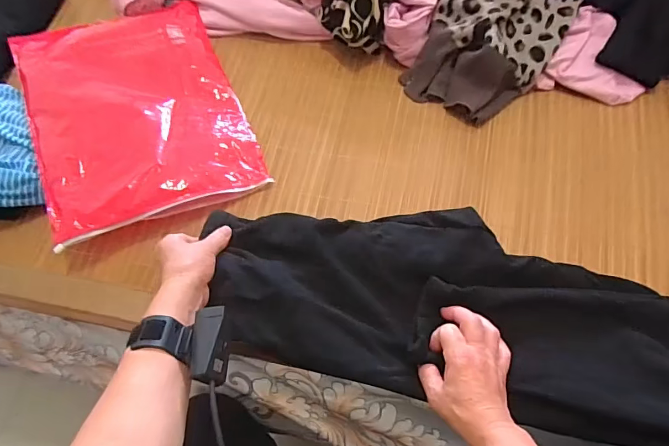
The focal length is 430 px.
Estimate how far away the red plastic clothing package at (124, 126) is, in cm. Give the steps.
Endpoints: (32, 145), (239, 99)
Physical size: about 31.0 cm
Size in the image = sqrt((239 - 32)^2 + (145 - 99)^2) = 212 px
Distance from the camera = focal length * physical size / size in the image = 430 * 31.0 / 212 = 62.9 cm
